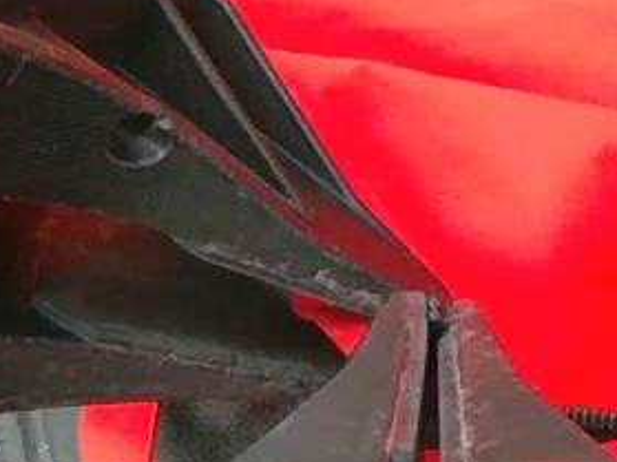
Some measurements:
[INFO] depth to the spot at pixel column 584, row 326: 0.26 m.
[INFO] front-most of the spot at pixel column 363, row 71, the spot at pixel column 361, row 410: The spot at pixel column 361, row 410.
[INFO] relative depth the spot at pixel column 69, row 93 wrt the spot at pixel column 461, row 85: -0.15 m.
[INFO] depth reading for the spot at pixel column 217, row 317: 0.18 m.
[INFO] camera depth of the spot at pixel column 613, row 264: 0.26 m.
